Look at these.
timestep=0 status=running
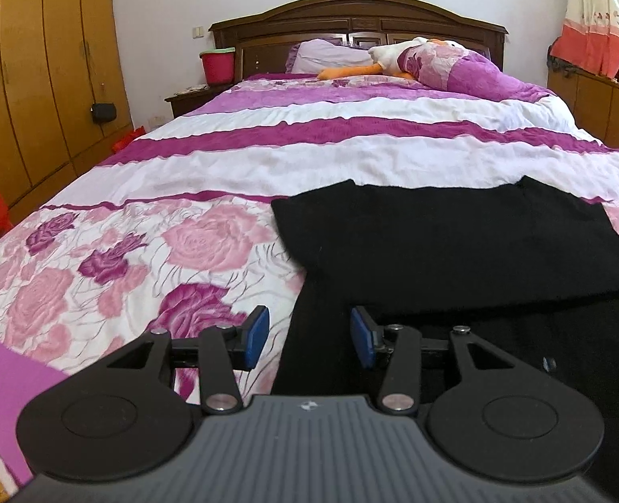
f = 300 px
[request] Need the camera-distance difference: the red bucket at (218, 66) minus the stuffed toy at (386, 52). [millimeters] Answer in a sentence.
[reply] That's about 402 mm.
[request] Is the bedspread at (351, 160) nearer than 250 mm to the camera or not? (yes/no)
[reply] No
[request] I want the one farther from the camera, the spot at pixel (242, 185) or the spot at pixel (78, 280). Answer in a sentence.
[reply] That would be the spot at pixel (242, 185).
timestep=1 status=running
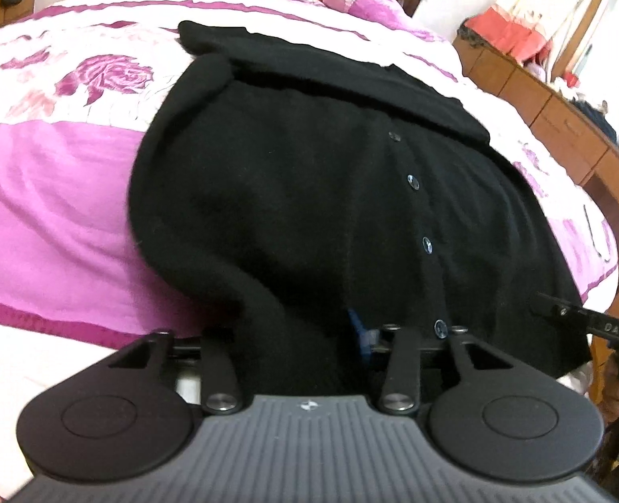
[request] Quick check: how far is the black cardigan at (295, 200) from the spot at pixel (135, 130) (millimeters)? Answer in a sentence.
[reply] They're about 108 mm apart.
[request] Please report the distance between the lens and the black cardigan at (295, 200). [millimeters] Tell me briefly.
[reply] Roughly 157 mm from the viewpoint.
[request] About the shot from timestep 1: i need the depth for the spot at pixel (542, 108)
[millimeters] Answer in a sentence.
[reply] I'd say 1271 mm.
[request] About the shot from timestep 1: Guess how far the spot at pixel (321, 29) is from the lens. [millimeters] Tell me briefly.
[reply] Close to 460 mm.
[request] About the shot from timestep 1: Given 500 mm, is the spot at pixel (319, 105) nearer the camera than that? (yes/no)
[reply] Yes
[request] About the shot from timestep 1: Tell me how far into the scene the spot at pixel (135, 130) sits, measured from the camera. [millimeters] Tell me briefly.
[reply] Maybe 148 mm.
